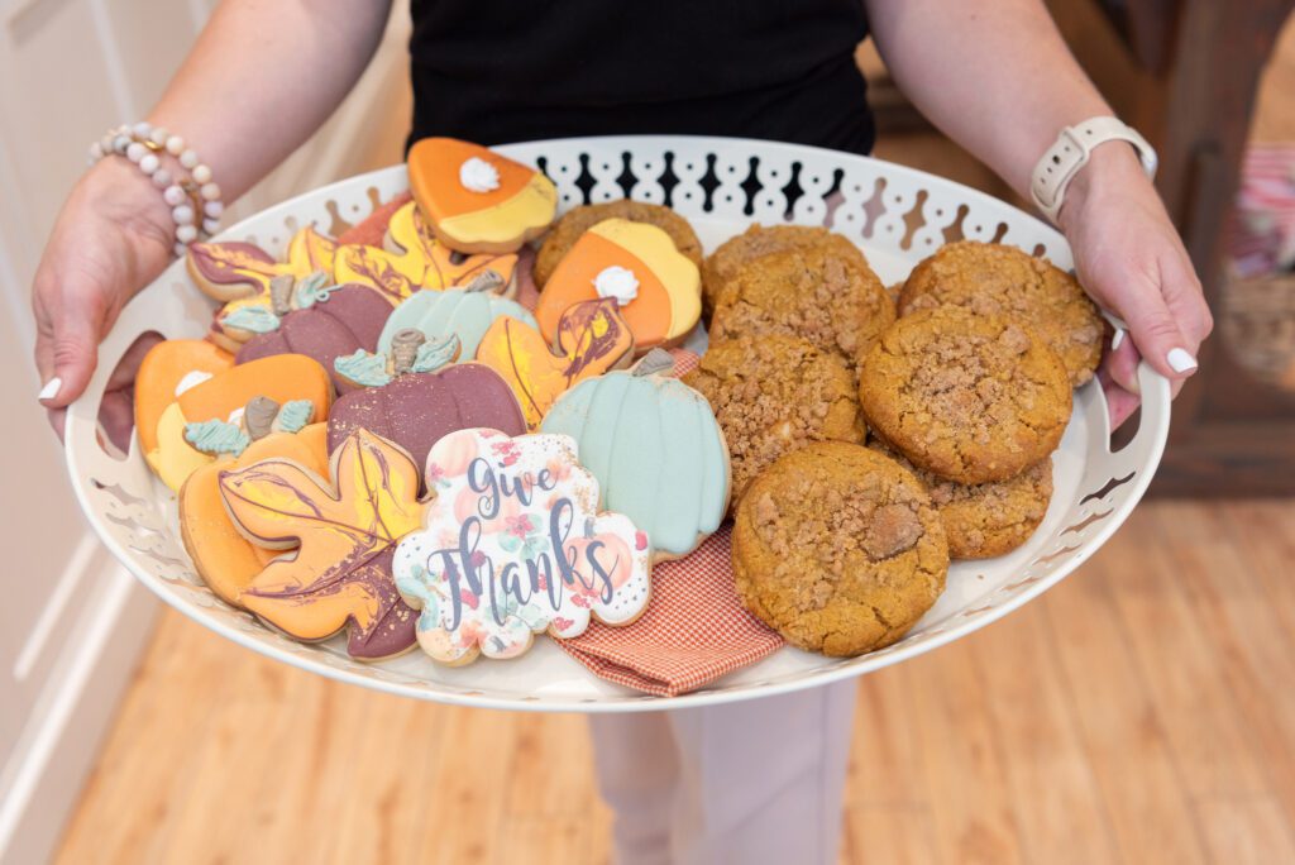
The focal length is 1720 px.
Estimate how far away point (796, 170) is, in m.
0.937
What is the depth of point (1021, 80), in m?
0.872
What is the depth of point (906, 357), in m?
0.771
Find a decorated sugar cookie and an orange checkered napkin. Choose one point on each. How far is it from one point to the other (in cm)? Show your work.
Decorated sugar cookie: at (517, 549), depth ≈ 71.8 cm
Orange checkered napkin: at (681, 620), depth ≈ 72.4 cm
Difference across the image ≈ 7.5 cm
Depth difference = 72.4 - 71.8 = 0.6 cm
Straight-line distance = sqrt(difference across the image^2 + depth difference^2) = sqrt(7.5^2 + 0.6^2) = 7.5 cm
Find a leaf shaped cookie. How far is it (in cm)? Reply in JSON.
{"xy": [331, 544], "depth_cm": 71.8}
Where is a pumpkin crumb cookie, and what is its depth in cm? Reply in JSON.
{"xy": [840, 548], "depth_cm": 72.8}
